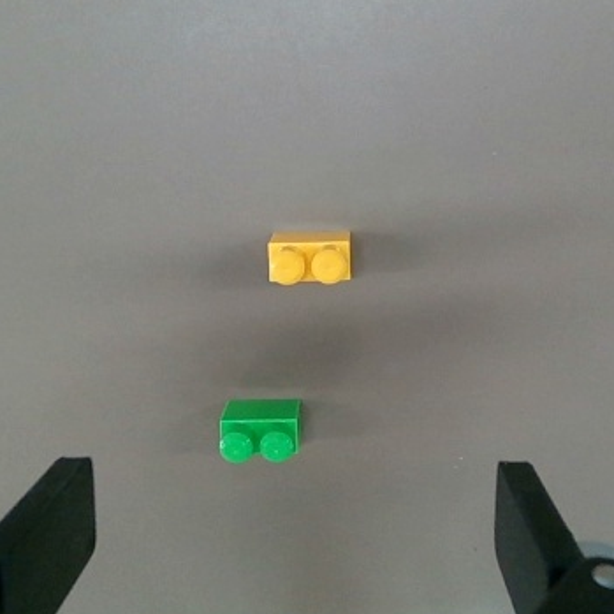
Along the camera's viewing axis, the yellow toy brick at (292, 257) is 51 cm out.
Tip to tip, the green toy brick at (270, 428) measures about 6 cm.
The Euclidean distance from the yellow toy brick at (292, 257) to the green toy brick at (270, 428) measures 14 cm.
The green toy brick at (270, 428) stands 5 cm high.
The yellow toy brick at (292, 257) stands 5 cm high.
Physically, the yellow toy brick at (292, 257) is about 6 cm in length.
